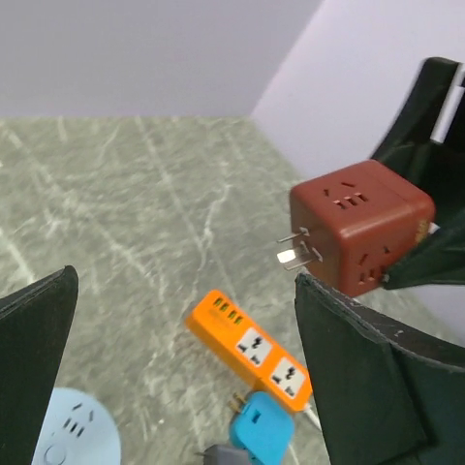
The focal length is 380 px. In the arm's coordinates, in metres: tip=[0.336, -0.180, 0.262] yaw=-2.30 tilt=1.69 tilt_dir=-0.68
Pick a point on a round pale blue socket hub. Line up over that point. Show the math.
Round pale blue socket hub: pixel (79, 435)
Spot straight below the gripper: (68, 448)
Offset right in the picture ≈ 0.007 m
Offset up in the picture ≈ 0.010 m
Picture right, in the arm's axes = (cos(yaw), sin(yaw)) = (cos(-2.30), sin(-2.30)) = (-0.666, -0.746)
Picture up, in the arm's axes = (-sin(yaw), cos(yaw)) = (0.746, -0.666)
Move = offset right × picture right + offset up × picture up = 0.007 × (-0.666, -0.746) + 0.010 × (0.746, -0.666) = (0.003, -0.012) m
Goal = tip + move = (0.336, -0.180) + (0.003, -0.012) = (0.339, -0.192) m
Length of the move = √(0.003² + (-0.012)²) = 0.012 m
Lined up already (within 0.02 m)? 0.012 < 0.02, so yes
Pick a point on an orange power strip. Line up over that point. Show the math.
Orange power strip: pixel (217, 322)
Spot straight below the gripper: (68, 448)
Offset right in the picture ≈ 0.128 m
Offset up in the picture ≈ 0.148 m
Picture right, in the arm's axes = (cos(yaw), sin(yaw)) = (cos(-2.30), sin(-2.30)) = (-0.666, -0.746)
Picture up, in the arm's axes = (-sin(yaw), cos(yaw)) = (0.746, -0.666)
Move = offset right × picture right + offset up × picture up = 0.128 × (-0.666, -0.746) + 0.148 × (0.746, -0.666) = (0.025, -0.194) m
Goal = tip + move = (0.336, -0.180) + (0.025, -0.194) = (0.361, -0.374) m
Length of the move = √(0.025² + (-0.194)²) = 0.196 m
Lined up already (within 0.02 m)? 0.196 ≥ 0.02, so no
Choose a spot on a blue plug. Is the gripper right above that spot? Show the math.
Blue plug: pixel (263, 428)
Spot straight below the gripper: (68, 448)
Offset right in the picture ≈ 0.188 m
Offset up in the picture ≈ 0.050 m
Picture right, in the arm's axes = (cos(yaw), sin(yaw)) = (cos(-2.30), sin(-2.30)) = (-0.666, -0.746)
Picture up, in the arm's axes = (-sin(yaw), cos(yaw)) = (0.746, -0.666)
Move = offset right × picture right + offset up × picture up = 0.188 × (-0.666, -0.746) + 0.050 × (0.746, -0.666) = (-0.088, -0.174) m
Goal = tip + move = (0.336, -0.180) + (-0.088, -0.174) = (0.248, -0.354) m
Length of the move = √((-0.088)² + (-0.174)²) = 0.195 m
Lined up (within 0.02 m)? 0.195 ≥ 0.02, so no
